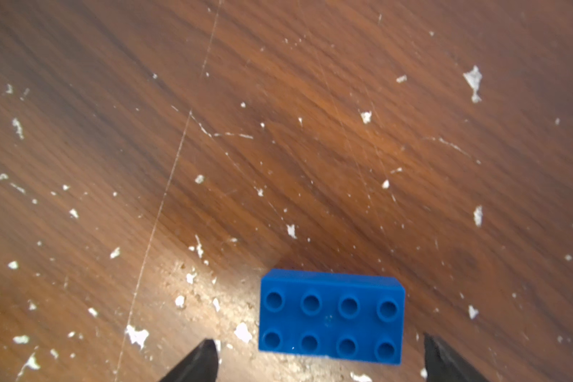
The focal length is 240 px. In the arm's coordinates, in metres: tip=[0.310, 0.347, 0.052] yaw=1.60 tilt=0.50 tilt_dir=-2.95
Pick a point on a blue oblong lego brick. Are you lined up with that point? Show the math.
Blue oblong lego brick: pixel (330, 316)
Where the gripper would land: (317, 346)
Gap right in the image ≈ 0.005 m
Gap up in the image ≈ 0.012 m
Image right, in the arm's axes = (cos(yaw), sin(yaw)) = (cos(1.60), sin(1.60)) = (-0.029, 1.000)
Image up, in the arm's axes = (-sin(yaw), cos(yaw)) = (-1.000, -0.029)
Move = gap right × image right + gap up × image up = 0.005 × (-0.029, 1.000) + 0.012 × (-1.000, -0.029) = (-0.012, 0.005) m
Target = tip + move = (0.310, 0.347) + (-0.012, 0.005) = (0.298, 0.352) m
Length of the move = √((-0.012)² + 0.005²) = 0.013 m
Lined up (within 0.02 m)? 0.013 < 0.02, so yes
